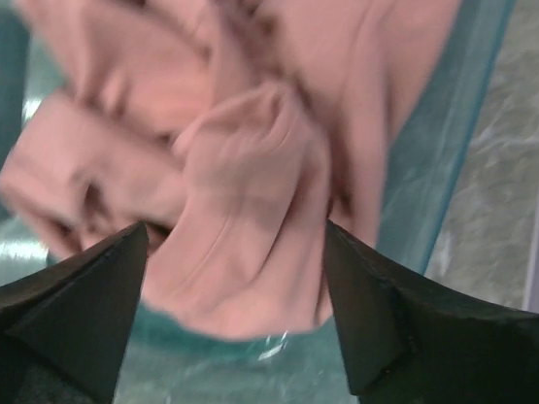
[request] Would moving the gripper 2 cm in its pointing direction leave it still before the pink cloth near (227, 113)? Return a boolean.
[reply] true
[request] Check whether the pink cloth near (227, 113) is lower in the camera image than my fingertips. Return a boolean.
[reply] false
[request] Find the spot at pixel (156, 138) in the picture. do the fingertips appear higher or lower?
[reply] lower
